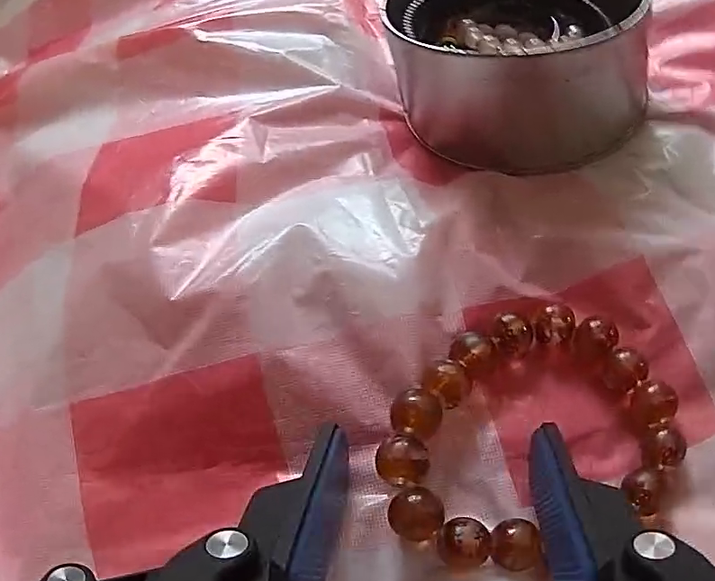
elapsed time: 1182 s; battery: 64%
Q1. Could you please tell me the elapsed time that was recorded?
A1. 1182 s

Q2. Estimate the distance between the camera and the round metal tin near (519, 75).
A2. 6.0 inches

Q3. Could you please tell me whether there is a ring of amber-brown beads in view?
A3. Yes, there is.

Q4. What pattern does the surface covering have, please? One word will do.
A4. Checked

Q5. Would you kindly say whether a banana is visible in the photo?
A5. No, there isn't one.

